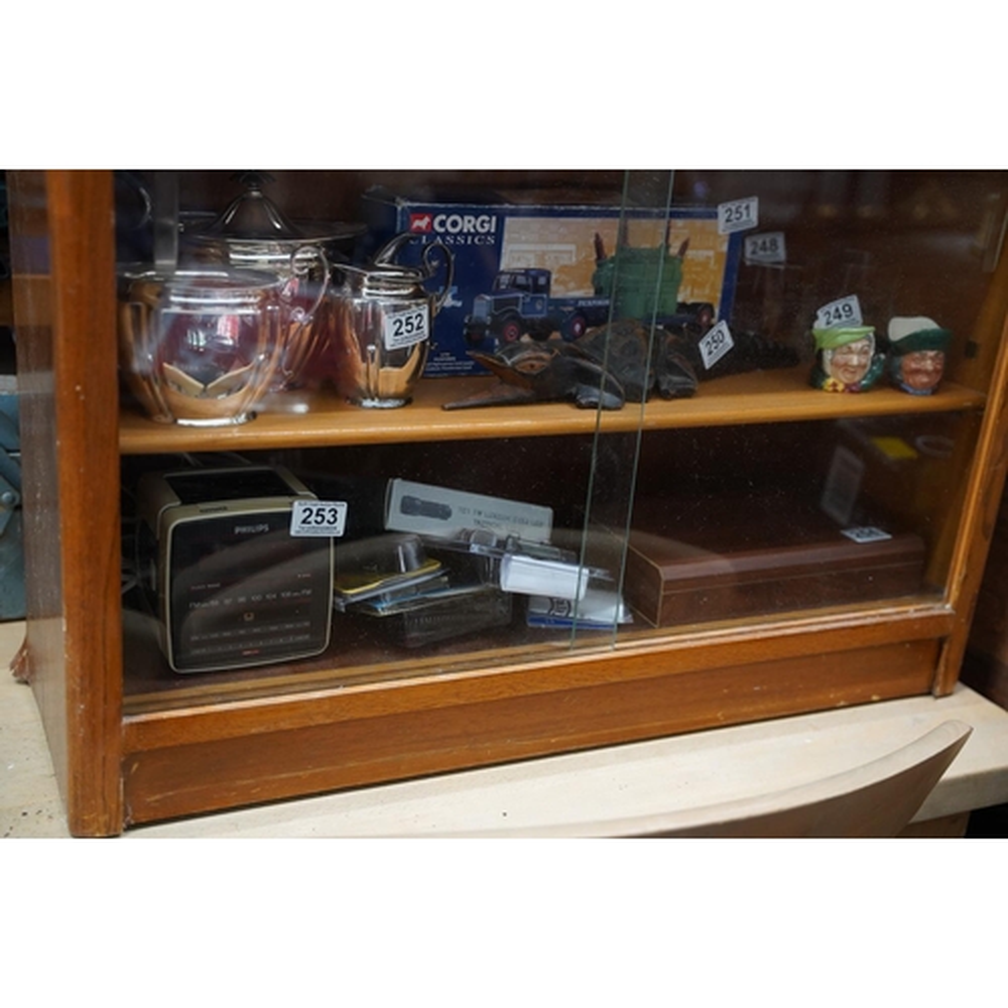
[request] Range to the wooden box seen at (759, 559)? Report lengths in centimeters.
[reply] 170.0 cm
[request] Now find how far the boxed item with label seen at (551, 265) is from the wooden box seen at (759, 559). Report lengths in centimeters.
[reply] 33.3 cm
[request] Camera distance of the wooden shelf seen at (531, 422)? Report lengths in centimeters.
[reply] 153.2 cm
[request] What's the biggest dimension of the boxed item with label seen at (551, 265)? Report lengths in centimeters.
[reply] 29.5 cm
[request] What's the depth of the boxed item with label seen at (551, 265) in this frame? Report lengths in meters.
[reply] 1.556 m
